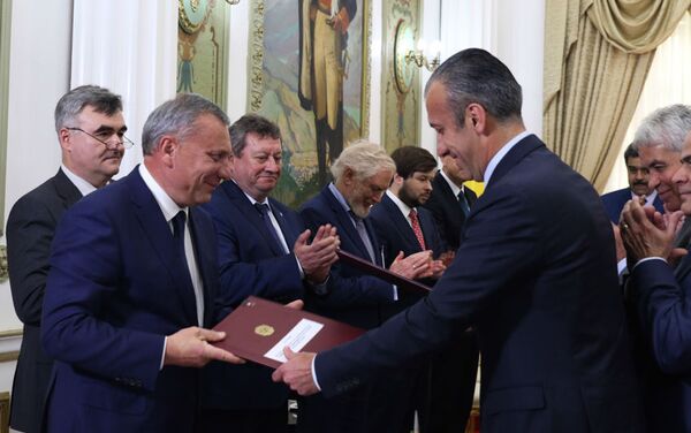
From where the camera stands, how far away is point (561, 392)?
7.95ft

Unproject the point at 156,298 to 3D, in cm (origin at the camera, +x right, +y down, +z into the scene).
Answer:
(-60, 26, 274)

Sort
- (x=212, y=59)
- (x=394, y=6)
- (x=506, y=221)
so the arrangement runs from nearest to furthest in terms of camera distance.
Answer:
(x=506, y=221)
(x=212, y=59)
(x=394, y=6)

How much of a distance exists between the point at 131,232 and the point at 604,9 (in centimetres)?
826

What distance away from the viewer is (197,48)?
5.84m

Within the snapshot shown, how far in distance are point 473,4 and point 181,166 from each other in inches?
280

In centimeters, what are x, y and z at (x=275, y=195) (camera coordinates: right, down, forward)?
(-53, -16, 657)

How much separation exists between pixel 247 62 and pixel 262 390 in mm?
3315

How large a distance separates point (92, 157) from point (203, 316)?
1137 millimetres

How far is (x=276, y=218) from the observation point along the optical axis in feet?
14.0

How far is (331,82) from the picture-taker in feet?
24.2

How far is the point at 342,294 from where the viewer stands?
14.6ft

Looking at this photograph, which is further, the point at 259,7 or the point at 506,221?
the point at 259,7

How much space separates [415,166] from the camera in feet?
19.0

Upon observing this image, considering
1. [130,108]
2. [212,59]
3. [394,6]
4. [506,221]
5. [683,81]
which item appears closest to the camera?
[506,221]

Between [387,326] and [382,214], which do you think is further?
[382,214]

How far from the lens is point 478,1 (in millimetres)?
9414

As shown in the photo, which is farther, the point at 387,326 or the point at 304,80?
the point at 304,80

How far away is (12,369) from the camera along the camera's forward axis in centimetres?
458

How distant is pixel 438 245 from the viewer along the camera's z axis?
5766 millimetres

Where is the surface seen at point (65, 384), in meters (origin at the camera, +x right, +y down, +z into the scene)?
(-0.89, 0.53, 2.74)

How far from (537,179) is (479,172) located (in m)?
0.25

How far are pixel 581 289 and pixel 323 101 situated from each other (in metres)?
5.00
